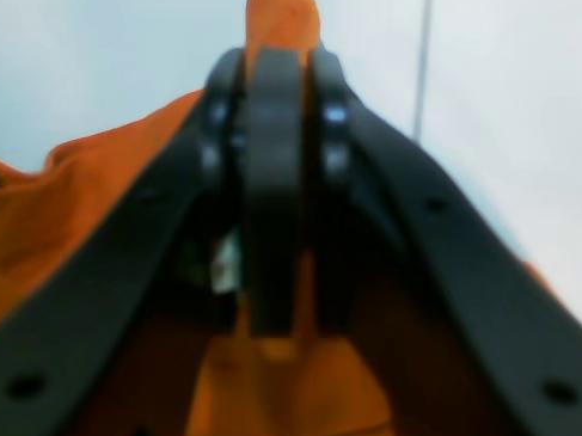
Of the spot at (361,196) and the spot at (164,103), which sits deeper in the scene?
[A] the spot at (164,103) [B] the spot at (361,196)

A

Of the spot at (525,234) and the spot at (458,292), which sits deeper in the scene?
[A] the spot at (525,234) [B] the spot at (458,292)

A

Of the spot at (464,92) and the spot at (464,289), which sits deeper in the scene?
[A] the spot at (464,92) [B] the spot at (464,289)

A

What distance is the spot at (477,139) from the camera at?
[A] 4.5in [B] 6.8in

B

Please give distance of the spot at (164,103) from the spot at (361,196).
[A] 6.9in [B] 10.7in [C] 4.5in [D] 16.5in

C

